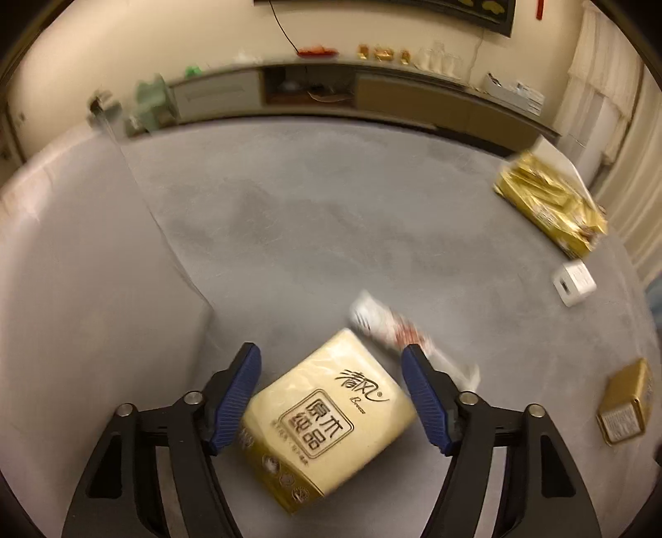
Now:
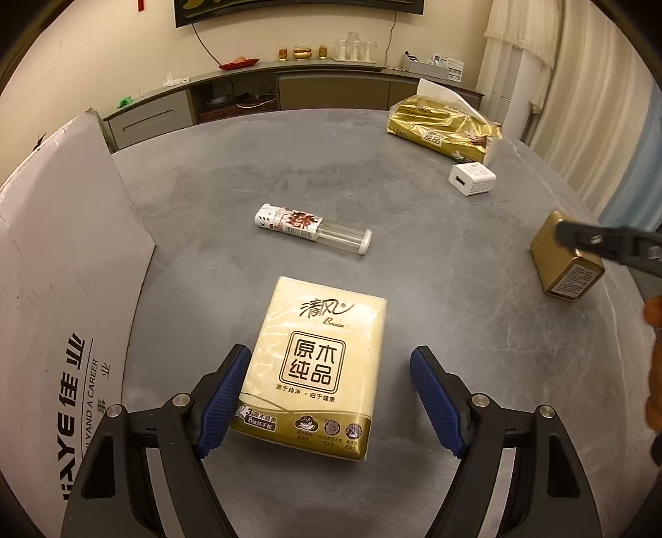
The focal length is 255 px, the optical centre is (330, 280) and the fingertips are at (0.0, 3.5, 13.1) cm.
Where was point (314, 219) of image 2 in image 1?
[422, 338]
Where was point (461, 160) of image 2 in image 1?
[566, 251]
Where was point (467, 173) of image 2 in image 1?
[574, 281]
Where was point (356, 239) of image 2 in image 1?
[462, 372]
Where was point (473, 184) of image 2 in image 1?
[576, 296]
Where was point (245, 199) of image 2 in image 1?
[339, 272]
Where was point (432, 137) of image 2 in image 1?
[544, 216]
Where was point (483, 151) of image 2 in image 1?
[590, 248]
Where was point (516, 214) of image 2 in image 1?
[600, 331]
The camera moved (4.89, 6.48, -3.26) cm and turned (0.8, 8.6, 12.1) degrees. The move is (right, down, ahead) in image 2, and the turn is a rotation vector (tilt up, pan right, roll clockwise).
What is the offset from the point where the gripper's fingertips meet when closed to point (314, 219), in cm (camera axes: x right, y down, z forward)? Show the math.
In image 1: (422, 338)
Lens distortion: small
With the camera's turn undone = (422, 338) rotated by (-0.8, -8.6, -12.1) degrees = (391, 323)
Disparity in y = 323 − 219 = 104 px
Pixels from centre = 323 − 280 = 43 px
Depth = (focal length × move down − pixels from centre × move ahead) ÷ disparity = (255 × 6.48 − 43 × (-3.26)) ÷ 104 = (1652.4 − (-140.18)) ÷ 104 = 1792.58 ÷ 104 = 17.2 cm
Right of the camera = (x − centre x) × depth ÷ focal length = (314 − 330) × 17.2 ÷ 255 = -1.1 cm
Down from the camera = (y − centre y) × depth ÷ focal length = (219 − 280) × 17.2 ÷ 255 = -4.1 cm
Offset = (right, down, depth) − fingertips = (-1.1, -4.1, 17.2) − (0.0, 3.5, 13.1) = (-1.1, -7.6, 4.1) cm
Between the fingers? no
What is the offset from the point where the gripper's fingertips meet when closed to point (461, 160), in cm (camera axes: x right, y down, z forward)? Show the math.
In image 1: (566, 251)
Lens distortion: noticeable, but triangulation still works here
With the camera's turn undone = (566, 251) rotated by (-0.8, -8.6, -12.1) degrees = (494, 218)
Disparity in y = 218 − 160 = 58 px
Pixels from centre = 218 − 280 = -62 px
Depth = (focal length × move down − pixels from centre × move ahead) ÷ disparity = (255 × 6.48 − (-62) × (-3.26)) ÷ 58 = (1652.4 − 202.12) ÷ 58 = 1450.28 ÷ 58 = 25.0 cm
Right of the camera ≈ 15.6 cm
Down from the camera ≈ -14.3 cm
Offset = (right, down, depth) − fingertips = (15.6, -14.3, 25.0) − (0.0, 3.5, 13.1) = (15.6, -17.8, 11.9) cm
Between the fingers? no
